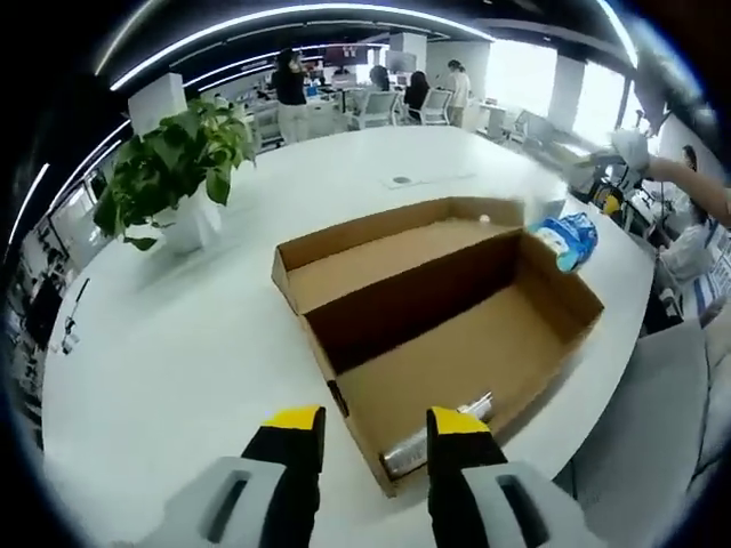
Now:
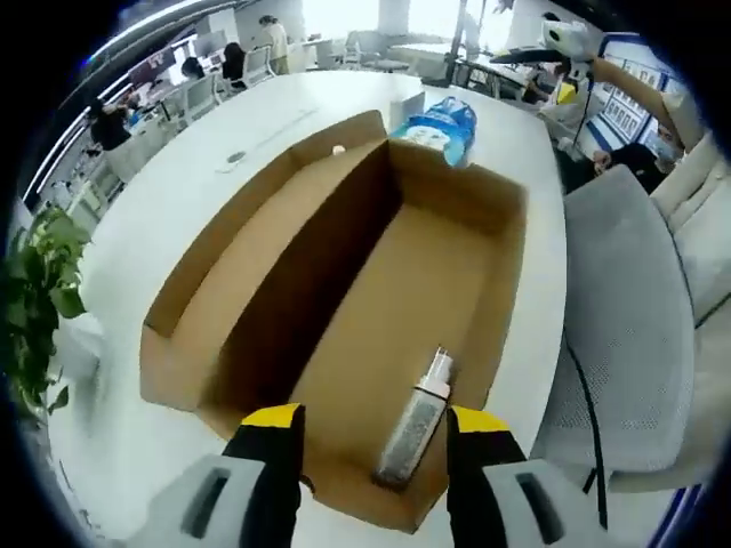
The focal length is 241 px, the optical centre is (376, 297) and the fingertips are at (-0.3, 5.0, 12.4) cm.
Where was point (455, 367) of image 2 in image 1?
[490, 412]
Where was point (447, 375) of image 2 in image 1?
[482, 414]
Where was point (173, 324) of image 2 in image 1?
[295, 265]
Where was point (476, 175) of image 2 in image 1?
[573, 283]
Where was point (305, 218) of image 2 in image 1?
[434, 256]
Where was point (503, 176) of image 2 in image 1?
[593, 293]
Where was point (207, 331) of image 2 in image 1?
[320, 286]
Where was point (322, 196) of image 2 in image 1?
[456, 247]
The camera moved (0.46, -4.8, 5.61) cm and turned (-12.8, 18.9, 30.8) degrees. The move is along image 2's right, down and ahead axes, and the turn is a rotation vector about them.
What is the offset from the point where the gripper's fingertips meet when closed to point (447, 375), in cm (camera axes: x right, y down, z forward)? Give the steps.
Same point in image 1: (482, 414)
Lens distortion: large, but it mostly cancels out here
Without the rotation = (482, 414) rotated by (12.8, -18.9, -30.8) degrees = (420, 307)
Shift in y = 307 - 375 = -68 px
Pixels from centre = 307 - 297 = 10 px
Depth = (focal length * move down - pixels from centre * move ahead) / shift = (241 * (-4.8) - 10 * 5.61) / (-68) = (-1156.8 - 56.1) / (-68) = -1212.9 / (-68) = 17.8 cm
Right of the camera: about 5.6 cm
Down from the camera: about 6.1 cm
From the fingertips = (right, down, depth) - fingertips = (5.6, 6.1, 17.8) - (-0.3, 5.0, 12.4) = (5.9, 1.1, 5.4) cm
Is that point where the fingertips would close? no
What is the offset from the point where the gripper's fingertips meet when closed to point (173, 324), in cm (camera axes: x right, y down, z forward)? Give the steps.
Same point in image 1: (295, 265)
Lens distortion: too large to triangulate
Estimated depth: about 19.9 cm
Right of the camera: about -23.1 cm
Down from the camera: about 3.0 cm
From the fingertips = (right, down, depth) - fingertips = (-23.1, 3.0, 19.9) - (-0.3, 5.0, 12.4) = (-22.8, -2.0, 7.5) cm
Is that point where the fingertips would close? no
